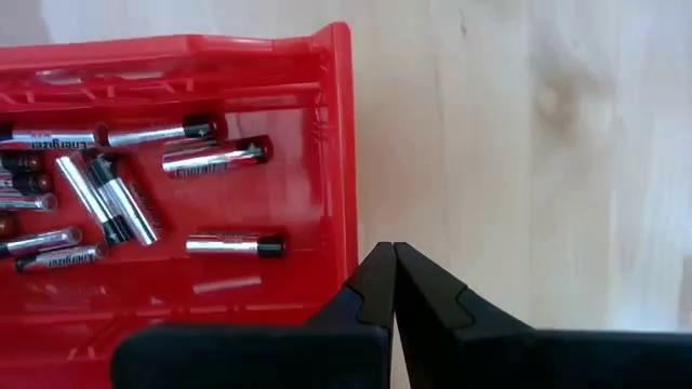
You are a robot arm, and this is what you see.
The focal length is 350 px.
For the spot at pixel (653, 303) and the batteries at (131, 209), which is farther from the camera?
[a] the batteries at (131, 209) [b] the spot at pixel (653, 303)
b
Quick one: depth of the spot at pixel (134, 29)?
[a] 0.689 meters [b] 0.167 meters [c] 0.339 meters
b
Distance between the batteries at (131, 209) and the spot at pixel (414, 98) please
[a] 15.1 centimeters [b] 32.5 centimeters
a
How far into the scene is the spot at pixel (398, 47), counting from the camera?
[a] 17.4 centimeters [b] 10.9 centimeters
a
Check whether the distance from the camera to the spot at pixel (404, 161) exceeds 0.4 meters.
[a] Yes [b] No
b
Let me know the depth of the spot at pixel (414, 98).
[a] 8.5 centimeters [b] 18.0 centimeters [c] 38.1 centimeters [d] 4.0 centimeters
b
